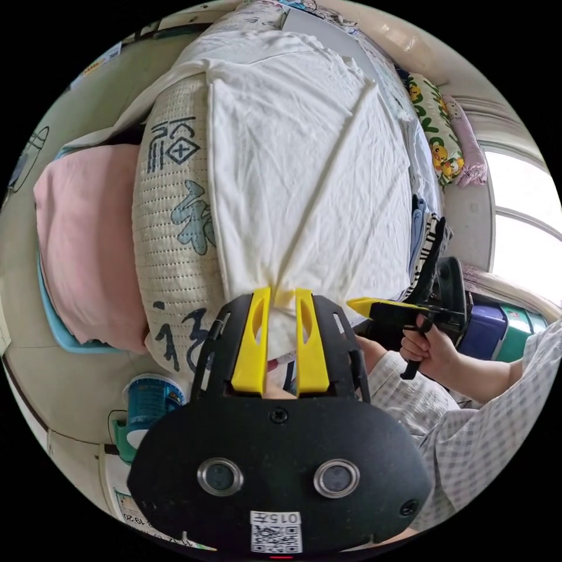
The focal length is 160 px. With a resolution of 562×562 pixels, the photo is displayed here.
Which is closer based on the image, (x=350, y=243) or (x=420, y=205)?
(x=350, y=243)

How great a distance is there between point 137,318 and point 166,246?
175 millimetres

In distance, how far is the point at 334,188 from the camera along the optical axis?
196 mm

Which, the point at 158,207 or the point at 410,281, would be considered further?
the point at 410,281

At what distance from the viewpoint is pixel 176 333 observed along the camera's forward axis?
150mm

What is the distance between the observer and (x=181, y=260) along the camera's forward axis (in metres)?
0.133

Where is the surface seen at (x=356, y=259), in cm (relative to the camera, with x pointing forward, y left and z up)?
(24.5, -11.8, 4.4)

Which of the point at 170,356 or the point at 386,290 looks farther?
the point at 386,290

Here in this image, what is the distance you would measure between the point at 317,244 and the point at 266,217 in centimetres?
7.3

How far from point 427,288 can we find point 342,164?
1.896ft

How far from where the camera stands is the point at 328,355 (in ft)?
0.238

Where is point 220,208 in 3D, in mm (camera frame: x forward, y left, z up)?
(133, 56, 71)

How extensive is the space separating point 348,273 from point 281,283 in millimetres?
122

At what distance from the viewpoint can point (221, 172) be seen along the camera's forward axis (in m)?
0.126

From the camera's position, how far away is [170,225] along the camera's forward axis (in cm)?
12.4

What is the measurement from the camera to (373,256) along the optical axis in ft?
0.903

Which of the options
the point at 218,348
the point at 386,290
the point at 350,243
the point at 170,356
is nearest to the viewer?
the point at 218,348

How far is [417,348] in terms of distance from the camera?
19.4cm

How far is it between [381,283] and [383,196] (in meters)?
0.181

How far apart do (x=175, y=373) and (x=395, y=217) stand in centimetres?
51.1

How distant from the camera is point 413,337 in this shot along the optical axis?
19.9cm

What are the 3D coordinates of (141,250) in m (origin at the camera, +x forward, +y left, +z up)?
(0.128, 0.143, 0.037)

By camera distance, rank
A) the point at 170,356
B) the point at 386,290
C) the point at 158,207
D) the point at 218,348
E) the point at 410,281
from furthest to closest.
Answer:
the point at 410,281
the point at 386,290
the point at 170,356
the point at 158,207
the point at 218,348
